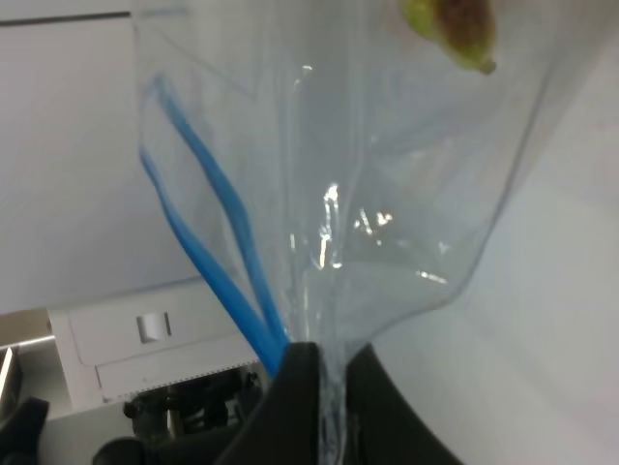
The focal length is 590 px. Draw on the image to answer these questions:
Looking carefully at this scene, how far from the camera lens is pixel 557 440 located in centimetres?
8.2

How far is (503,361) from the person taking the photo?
8.21 inches

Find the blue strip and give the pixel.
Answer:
[235, 210]

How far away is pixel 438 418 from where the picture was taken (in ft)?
0.841
